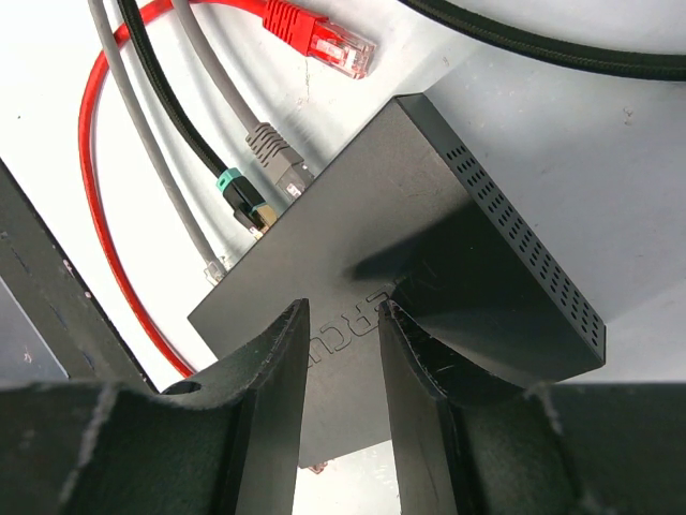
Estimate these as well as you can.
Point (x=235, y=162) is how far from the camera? roughly 197 millimetres
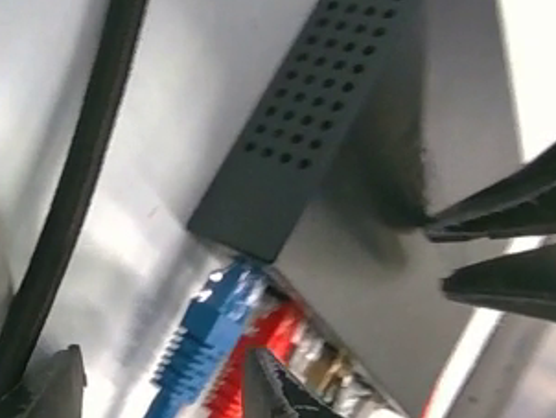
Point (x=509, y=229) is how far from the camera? roughly 192 millimetres
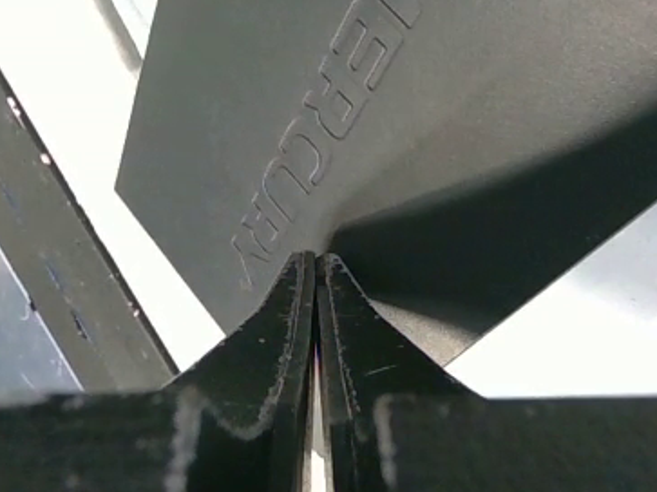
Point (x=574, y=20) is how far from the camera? roughly 93 millimetres
